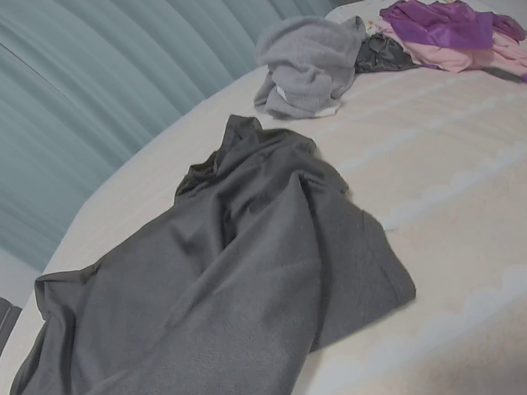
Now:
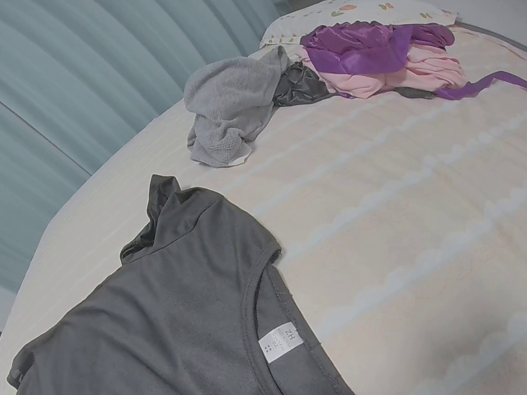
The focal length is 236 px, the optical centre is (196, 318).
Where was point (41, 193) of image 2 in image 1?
[79, 173]
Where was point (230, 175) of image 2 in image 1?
[319, 124]
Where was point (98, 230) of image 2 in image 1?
[141, 195]
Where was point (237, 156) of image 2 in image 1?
[326, 106]
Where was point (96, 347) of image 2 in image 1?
[129, 316]
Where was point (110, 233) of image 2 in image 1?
[156, 194]
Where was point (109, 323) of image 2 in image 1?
[152, 285]
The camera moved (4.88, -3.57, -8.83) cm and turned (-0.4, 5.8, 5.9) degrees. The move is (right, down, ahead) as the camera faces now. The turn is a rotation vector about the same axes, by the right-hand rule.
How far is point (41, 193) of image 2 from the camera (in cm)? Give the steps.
Same point in image 1: (79, 173)
Lens distortion: too large to triangulate
Depth by eye ≈ 138.5 cm
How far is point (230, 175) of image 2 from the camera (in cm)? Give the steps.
Same point in image 1: (319, 124)
Lens distortion: too large to triangulate
Depth by eye ≈ 30.5 cm
